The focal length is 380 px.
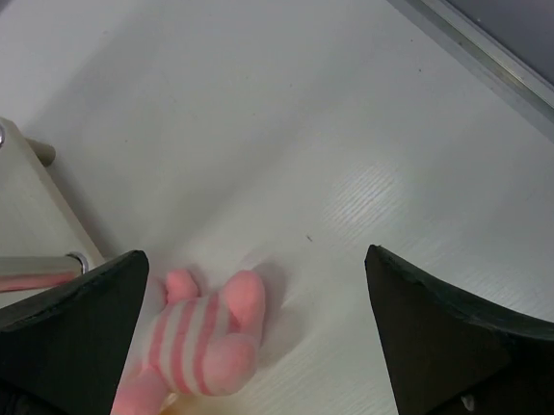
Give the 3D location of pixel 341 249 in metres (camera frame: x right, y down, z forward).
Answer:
(0.056, 0.037, 0.331)

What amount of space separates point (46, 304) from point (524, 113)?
0.357 meters

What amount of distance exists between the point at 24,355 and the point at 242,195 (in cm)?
28.8

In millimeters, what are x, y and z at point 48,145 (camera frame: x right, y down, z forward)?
(-253, -68, 412)

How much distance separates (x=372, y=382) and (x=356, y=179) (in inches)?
6.71

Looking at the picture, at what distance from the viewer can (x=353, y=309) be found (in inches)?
12.70

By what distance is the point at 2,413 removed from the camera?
68 mm

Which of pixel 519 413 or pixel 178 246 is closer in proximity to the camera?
pixel 519 413

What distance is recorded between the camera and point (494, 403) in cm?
6.6

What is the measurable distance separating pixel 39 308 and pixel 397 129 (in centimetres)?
30.9

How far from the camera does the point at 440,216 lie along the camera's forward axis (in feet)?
1.040

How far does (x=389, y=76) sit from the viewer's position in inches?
13.45

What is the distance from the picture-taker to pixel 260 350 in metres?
0.336

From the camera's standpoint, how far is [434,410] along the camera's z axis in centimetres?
9.0

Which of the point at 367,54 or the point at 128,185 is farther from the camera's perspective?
the point at 128,185

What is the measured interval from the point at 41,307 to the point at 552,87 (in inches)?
15.07

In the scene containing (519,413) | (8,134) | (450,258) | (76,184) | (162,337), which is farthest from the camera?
(76,184)

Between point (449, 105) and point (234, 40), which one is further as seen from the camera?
point (234, 40)

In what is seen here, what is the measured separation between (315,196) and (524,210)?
0.549ft

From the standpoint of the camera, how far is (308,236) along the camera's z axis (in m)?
0.339

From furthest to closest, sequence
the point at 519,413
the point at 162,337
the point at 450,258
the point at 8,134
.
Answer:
the point at 8,134, the point at 450,258, the point at 162,337, the point at 519,413

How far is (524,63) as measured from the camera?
0.322 metres

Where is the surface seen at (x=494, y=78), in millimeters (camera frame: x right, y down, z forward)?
(184, -109, 323)
